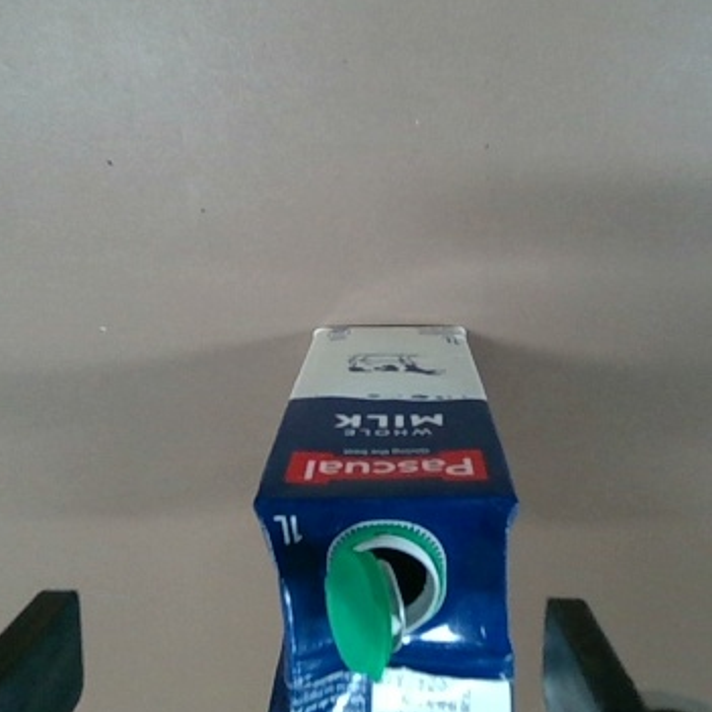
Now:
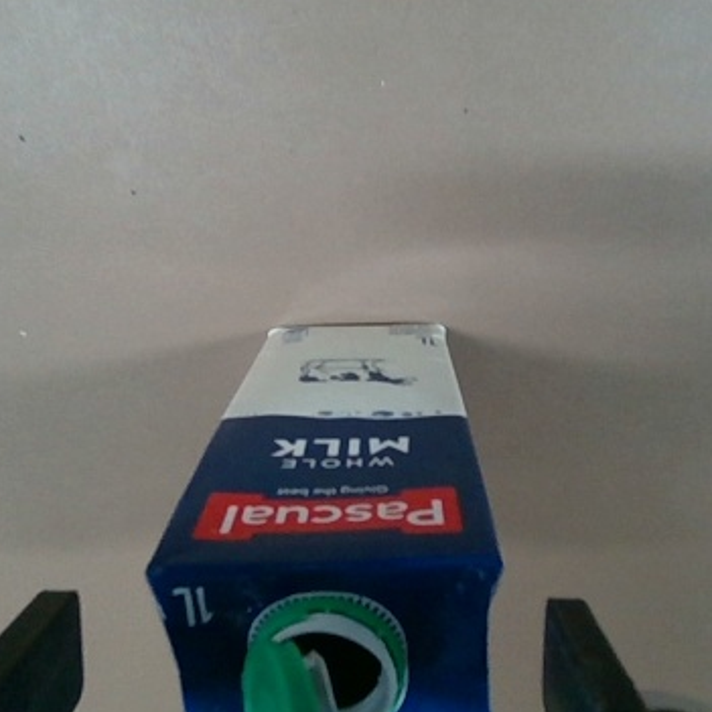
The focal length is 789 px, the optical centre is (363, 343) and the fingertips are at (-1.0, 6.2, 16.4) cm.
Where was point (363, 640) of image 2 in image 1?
[416, 554]
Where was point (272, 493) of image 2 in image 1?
[340, 453]
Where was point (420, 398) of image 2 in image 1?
[449, 385]
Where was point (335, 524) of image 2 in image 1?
[391, 474]
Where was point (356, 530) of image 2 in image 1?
[407, 478]
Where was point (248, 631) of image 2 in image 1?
[328, 549]
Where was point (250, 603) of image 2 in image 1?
[330, 528]
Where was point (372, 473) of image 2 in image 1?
[415, 440]
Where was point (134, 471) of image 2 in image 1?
[195, 449]
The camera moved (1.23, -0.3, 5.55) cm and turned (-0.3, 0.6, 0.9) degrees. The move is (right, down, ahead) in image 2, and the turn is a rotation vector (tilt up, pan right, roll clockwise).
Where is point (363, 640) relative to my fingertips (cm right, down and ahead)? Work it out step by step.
Match in image 1: (416, 554)
Lens distortion: small
Corrected for the turn = (416, 554) rotated by (0.3, -0.6, -0.9) degrees = (411, 549)
Parallax in y = 549 - 640 = -91 px
Pixels from centre = 549 - 343 = 206 px
Depth = (focal length * move down - pixels from centre * move ahead) / parallax = (789 * (-0.3) - 206 * 5.55) / (-91) = (-236.7 - 1143.3) / (-91) = -1380 / (-91) = 15.2 cm
Right of the camera = (x - centre x) * depth / focal length = (363 - 363) * 15.2 / 789 = 0.0 cm
Down from the camera = (y - centre y) * depth / focal length = (640 - 343) * 15.2 / 789 = 5.7 cm
From the fingertips = (right, down, depth) - fingertips = (0.0, 5.7, 15.2) - (-1.0, 6.2, 16.4) = (1.0, -0.5, -1.2) cm
Between the fingers? yes
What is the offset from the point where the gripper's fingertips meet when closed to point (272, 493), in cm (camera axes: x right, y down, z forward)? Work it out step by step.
Match in image 1: (340, 453)
Lens distortion: small
Corrected for the turn = (340, 453) rotated by (0.3, -0.6, -0.9) degrees = (333, 449)
Parallax in x = 333 - 272 = 61 px
Pixels from centre = 333 - 363 = -30 px
Depth = (focal length * move right - pixels from centre * move ahead) / parallax = (789 * 1.23 - (-30) * 5.55) / 61 = (970.47 - (-166.5)) / 61 = 1136.97 / 61 = 18.6 cm
Right of the camera = (x - centre x) * depth / focal length = (272 - 363) * 18.6 / 789 = -2.1 cm
Down from the camera = (y - centre y) * depth / focal length = (493 - 343) * 18.6 / 789 = 3.5 cm
From the fingertips = (right, down, depth) - fingertips = (-2.1, 3.5, 18.6) - (-1.0, 6.2, 16.4) = (-1.1, -2.7, 2.2) cm
Between the fingers? no
